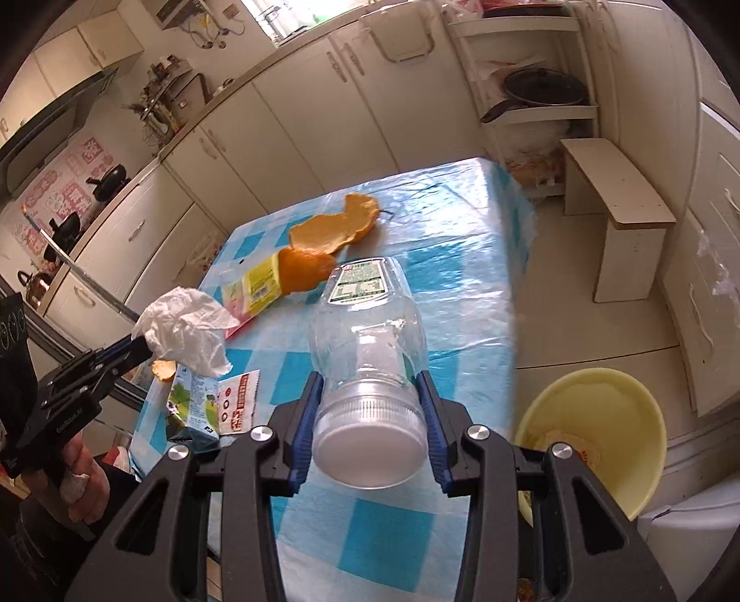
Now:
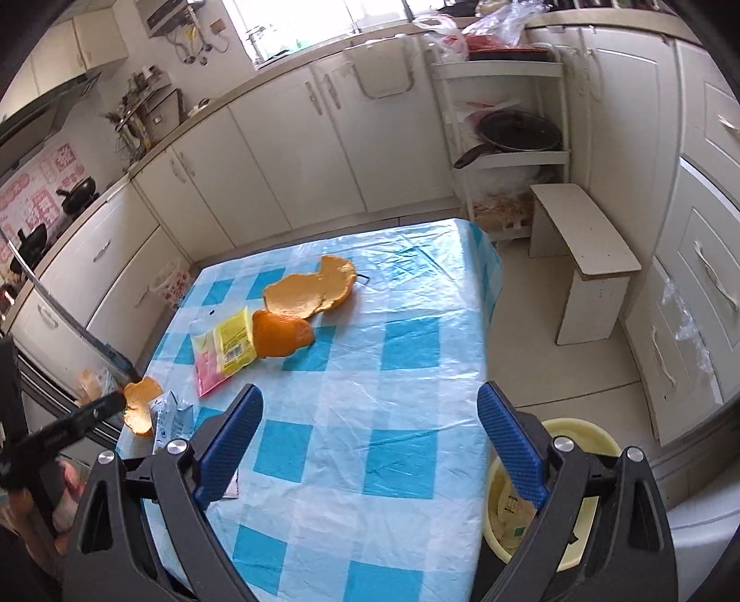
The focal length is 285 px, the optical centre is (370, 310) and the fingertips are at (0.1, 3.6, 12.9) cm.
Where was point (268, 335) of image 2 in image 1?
[293, 270]
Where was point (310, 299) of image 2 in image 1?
[335, 238]
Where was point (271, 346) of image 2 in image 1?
[295, 281]
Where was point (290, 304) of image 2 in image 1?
[316, 243]
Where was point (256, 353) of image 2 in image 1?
[281, 290]
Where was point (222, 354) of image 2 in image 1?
[249, 296]
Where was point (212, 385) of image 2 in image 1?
[238, 326]
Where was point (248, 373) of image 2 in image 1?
[273, 311]
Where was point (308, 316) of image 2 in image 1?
[332, 251]
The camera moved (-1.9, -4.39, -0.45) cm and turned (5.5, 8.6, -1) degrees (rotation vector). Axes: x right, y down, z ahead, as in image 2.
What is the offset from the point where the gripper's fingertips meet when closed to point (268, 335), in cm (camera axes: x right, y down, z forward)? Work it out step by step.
Match in image 1: (293, 270)
Lens distortion: too large to triangulate
Estimated depth ≈ 29.4 cm
Right of the camera ≈ -11.0 cm
Down from the camera ≈ 2.8 cm
Offset = (right, down, depth) - fingertips = (-11.0, 2.8, 29.4) - (0.1, 3.6, 12.9) = (-11.1, -0.8, 16.5) cm
Between the fingers? no
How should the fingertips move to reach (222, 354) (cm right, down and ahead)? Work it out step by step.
Match in image 1: (249, 296)
Lens distortion: too large to triangulate
Estimated depth ≈ 32.0 cm
Right of the camera ≈ -18.6 cm
Down from the camera ≈ 5.6 cm
Offset = (right, down, depth) - fingertips = (-18.6, 5.6, 32.0) - (0.1, 3.6, 12.9) = (-18.7, 2.0, 19.1) cm
Between the fingers? no
